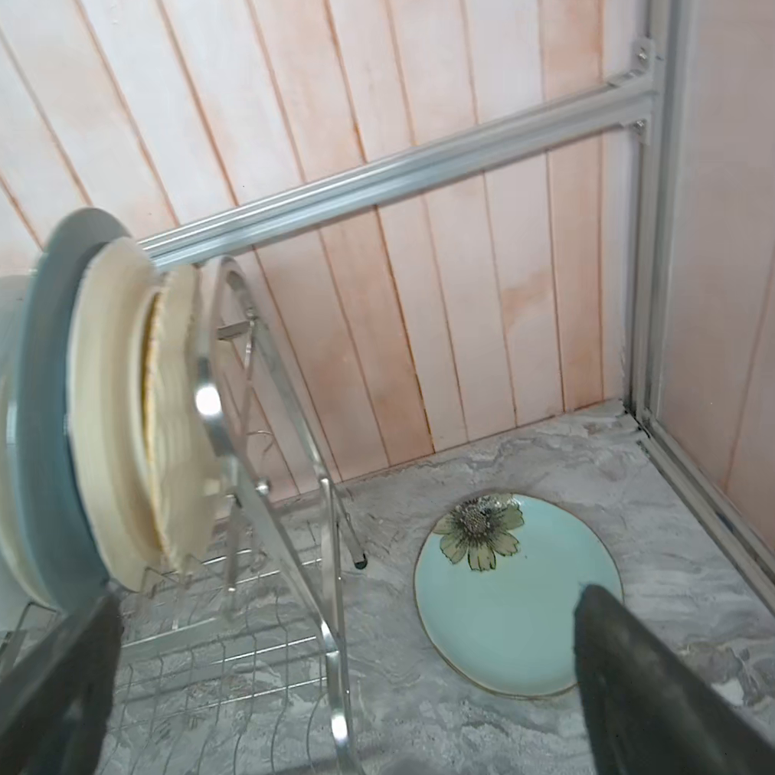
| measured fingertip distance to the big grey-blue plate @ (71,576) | 20.0 centimeters. |
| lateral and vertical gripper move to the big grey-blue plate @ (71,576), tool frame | Left: 12.4 centimeters; down: 11.8 centimeters. |
